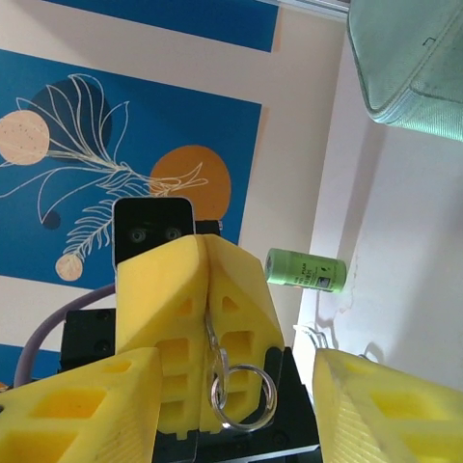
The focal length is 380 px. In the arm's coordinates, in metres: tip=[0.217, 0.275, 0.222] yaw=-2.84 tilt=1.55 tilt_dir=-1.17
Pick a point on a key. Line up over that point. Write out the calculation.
Key: pixel (213, 338)
Spot straight below the gripper: right of the image
Error right in the image ≈ -0.004 m
Error up in the image ≈ 0.012 m
Image right, in the arm's axes = (cos(yaw), sin(yaw)) = (cos(-2.84), sin(-2.84)) = (-0.955, -0.297)
Image up, in the arm's axes = (-sin(yaw), cos(yaw)) = (0.297, -0.955)
Move = error right × image right + error up × image up = -0.004 × (-0.955, -0.297) + 0.012 × (0.297, -0.955) = (0.007, -0.010) m
New position = tip + move = (0.217, 0.275) + (0.007, -0.010) = (0.224, 0.265) m
Distance to move = √(0.007² + (-0.010)²) = 0.012 m
Already lined up (within 0.02 m)? 0.012 < 0.02, so yes
